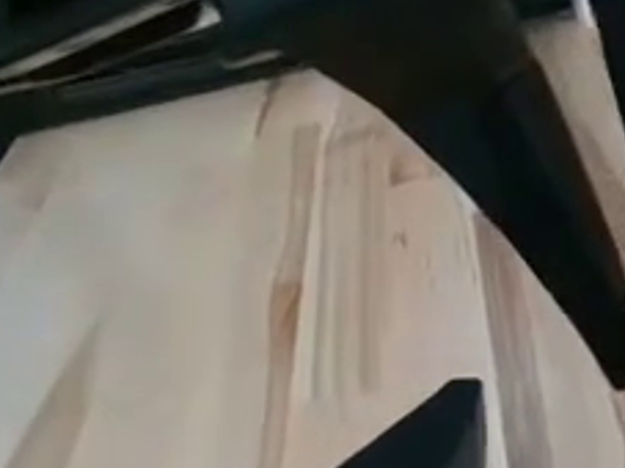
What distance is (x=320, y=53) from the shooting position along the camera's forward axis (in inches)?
4.74

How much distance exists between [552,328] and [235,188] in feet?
0.80

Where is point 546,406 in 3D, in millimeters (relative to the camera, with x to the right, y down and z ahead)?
(91, 67, 339)

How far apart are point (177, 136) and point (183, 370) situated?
0.24 meters

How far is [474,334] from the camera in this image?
0.39 m

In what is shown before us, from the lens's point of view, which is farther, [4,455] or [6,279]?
[6,279]

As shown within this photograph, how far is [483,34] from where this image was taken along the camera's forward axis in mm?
127

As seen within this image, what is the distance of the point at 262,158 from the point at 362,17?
464 millimetres

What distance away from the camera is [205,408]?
16.05 inches

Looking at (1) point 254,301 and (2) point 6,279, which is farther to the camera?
(2) point 6,279

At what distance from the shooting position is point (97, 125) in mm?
690

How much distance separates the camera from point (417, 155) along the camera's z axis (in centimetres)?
52.2

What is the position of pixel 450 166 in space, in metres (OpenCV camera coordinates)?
(0.020, -0.010, 0.128)

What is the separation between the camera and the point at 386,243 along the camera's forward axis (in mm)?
463

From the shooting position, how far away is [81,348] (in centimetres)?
47.5

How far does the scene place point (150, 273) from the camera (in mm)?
509

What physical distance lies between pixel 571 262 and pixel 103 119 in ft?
1.98

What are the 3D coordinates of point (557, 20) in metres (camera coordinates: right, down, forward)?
(0.171, -0.151, 0.613)

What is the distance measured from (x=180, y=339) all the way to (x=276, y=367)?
0.198 feet

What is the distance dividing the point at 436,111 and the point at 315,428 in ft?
0.88
